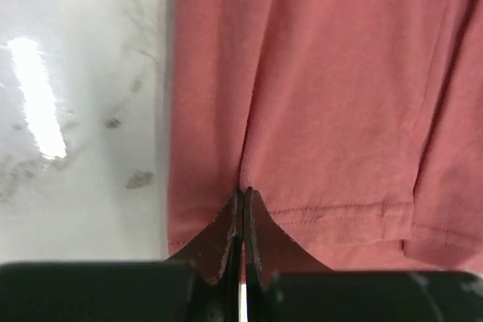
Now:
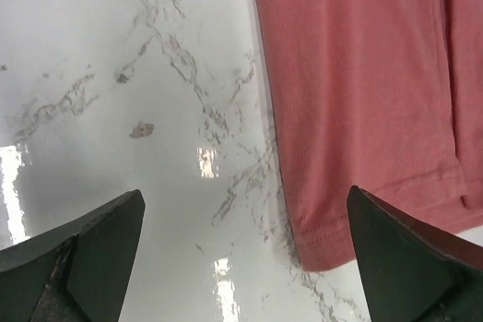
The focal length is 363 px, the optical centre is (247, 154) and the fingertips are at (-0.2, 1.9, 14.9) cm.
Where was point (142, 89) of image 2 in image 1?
[138, 133]
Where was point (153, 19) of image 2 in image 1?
[149, 44]
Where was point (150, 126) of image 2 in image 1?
[149, 174]
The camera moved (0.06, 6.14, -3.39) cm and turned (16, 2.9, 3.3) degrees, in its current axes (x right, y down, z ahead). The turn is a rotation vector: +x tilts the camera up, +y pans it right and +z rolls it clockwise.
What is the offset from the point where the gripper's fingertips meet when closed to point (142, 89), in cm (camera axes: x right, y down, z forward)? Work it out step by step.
Same point in image 1: (138, 133)
Lens distortion: small
Corrected for the turn = (138, 133) rotated by (-16, -2.9, -3.3) degrees = (116, 243)
Disparity in y = 243 − 89 = 154 px
Pixels from centre = 243 − 154 = 89 px
Depth = (focal length × move down − pixels from centre × move ahead) ÷ disparity = (363 × 6.14 − 89 × (-3.39)) ÷ 154 = (2228.82 − (-301.71)) ÷ 154 = 2530.53 ÷ 154 = 16.4 cm
Right of the camera = (x − centre x) × depth ÷ focal length = (142 − 247) × 16.4 ÷ 363 = -4.7 cm
Down from the camera = (y − centre y) × depth ÷ focal length = (89 − 154) × 16.4 ÷ 363 = -2.9 cm
From the fingertips = (right, down, depth) − fingertips = (-4.7, -2.9, 16.4) − (-0.2, 1.9, 14.9) = (-4.5, -4.8, 1.5) cm
Between the fingers? no
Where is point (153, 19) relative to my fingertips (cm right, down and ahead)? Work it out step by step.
Same point in image 1: (149, 44)
Lens distortion: small
Corrected for the turn = (149, 44) rotated by (-16, -2.9, -3.3) degrees = (130, 154)
Disparity in y = 154 − 19 = 135 px
Pixels from centre = 154 − 154 = 0 px
Depth = (focal length × move down − pixels from centre × move ahead) ÷ disparity = (363 × 6.14 − 0 × (-3.39)) ÷ 135 = (2228.82 − 0) ÷ 135 = 2228.82 ÷ 135 = 16.5 cm
Right of the camera = (x − centre x) × depth ÷ focal length = (153 − 247) × 16.5 ÷ 363 = -4.3 cm
Down from the camera = (y − centre y) × depth ÷ focal length = (19 − 154) × 16.5 ÷ 363 = -6.1 cm
From the fingertips = (right, down, depth) − fingertips = (-4.3, -6.1, 16.5) − (-0.2, 1.9, 14.9) = (-4.1, -8.0, 1.6) cm
Between the fingers? no
